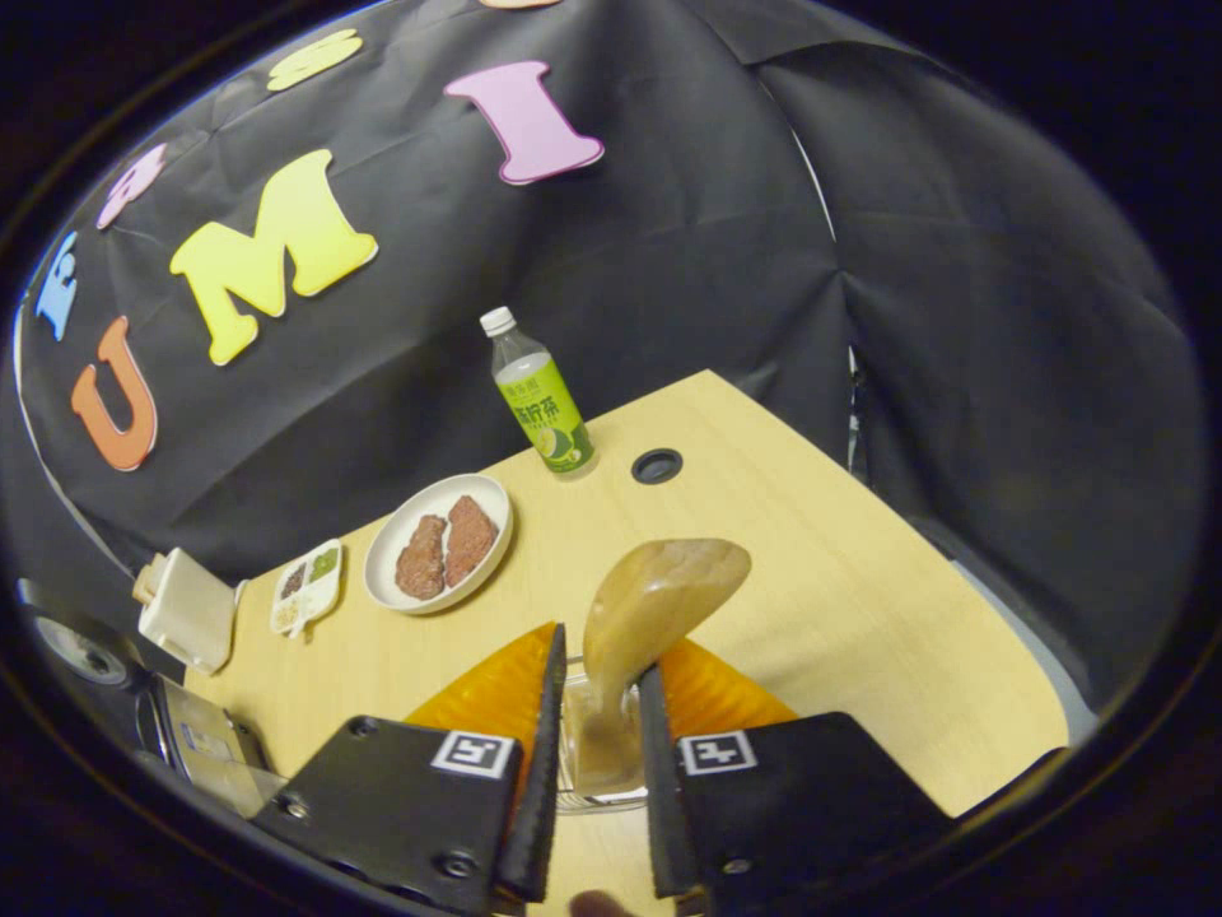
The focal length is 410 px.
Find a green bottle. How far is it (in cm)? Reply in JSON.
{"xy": [539, 401], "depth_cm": 38.3}
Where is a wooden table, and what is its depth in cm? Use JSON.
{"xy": [850, 611], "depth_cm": 21.3}
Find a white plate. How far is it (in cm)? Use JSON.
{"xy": [381, 561], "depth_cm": 43.3}
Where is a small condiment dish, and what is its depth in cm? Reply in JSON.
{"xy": [304, 582], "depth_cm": 46.2}
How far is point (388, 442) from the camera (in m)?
0.608
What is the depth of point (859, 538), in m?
0.251
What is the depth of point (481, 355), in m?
0.580
